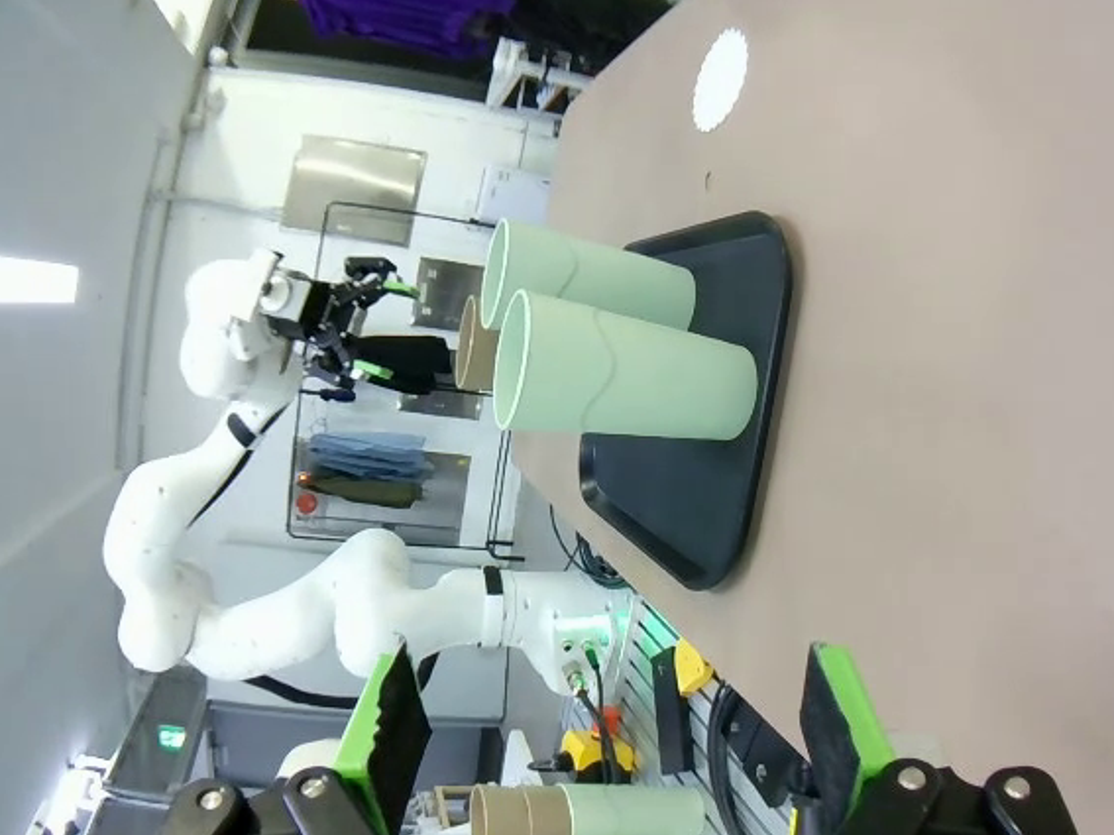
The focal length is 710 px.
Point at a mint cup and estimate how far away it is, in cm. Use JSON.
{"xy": [535, 260], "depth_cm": 48.9}
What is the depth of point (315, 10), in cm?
196.7
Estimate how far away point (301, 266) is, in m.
3.900
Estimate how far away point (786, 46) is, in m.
0.443
